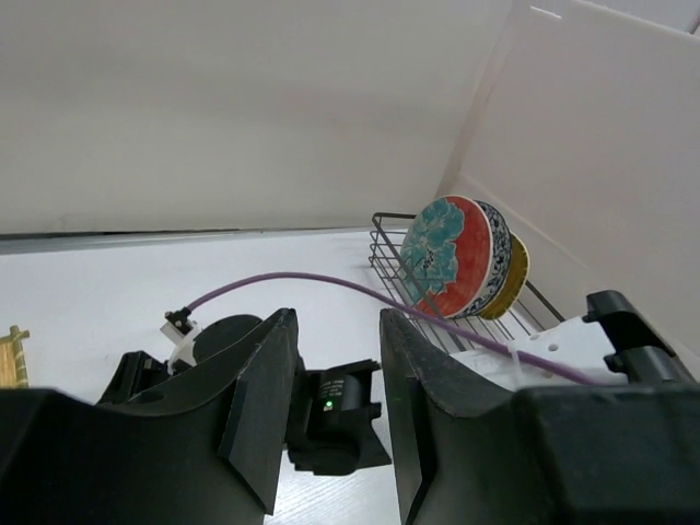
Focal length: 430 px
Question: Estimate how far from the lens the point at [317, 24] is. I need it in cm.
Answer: Roughly 67.3cm.

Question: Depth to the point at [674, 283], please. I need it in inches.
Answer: Looks like 28.0in.

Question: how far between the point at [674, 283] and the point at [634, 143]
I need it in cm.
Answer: Estimated: 24.7cm.

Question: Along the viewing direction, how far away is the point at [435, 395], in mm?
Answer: It's 72mm away.

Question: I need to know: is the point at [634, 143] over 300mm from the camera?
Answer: Yes.

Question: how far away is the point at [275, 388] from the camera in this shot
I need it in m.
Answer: 0.109m from the camera.

